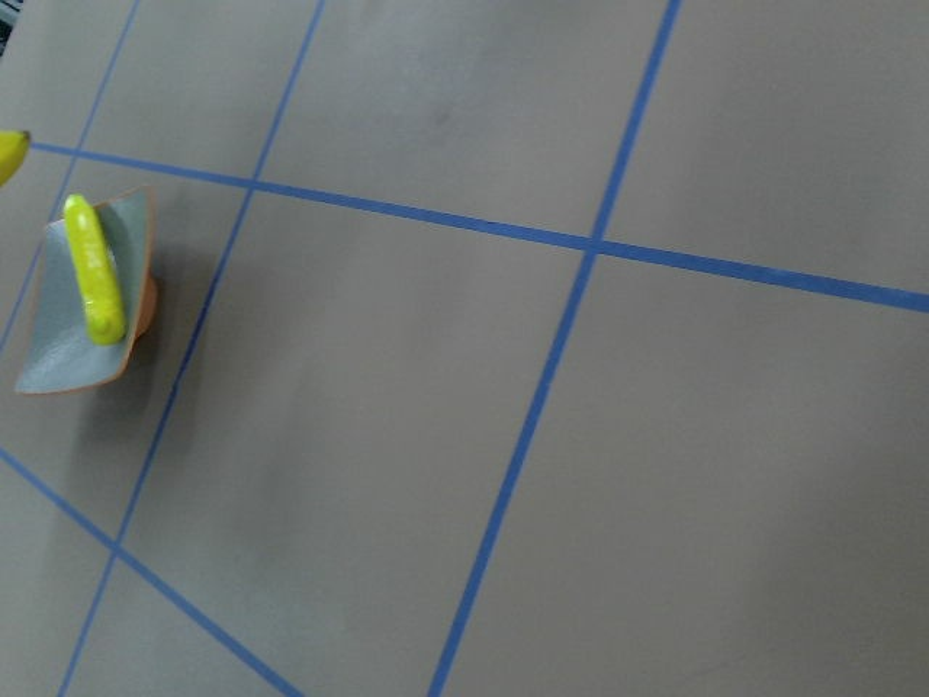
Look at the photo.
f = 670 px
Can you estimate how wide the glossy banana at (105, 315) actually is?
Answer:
3.7 centimeters.
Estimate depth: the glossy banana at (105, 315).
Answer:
67.4 centimeters.
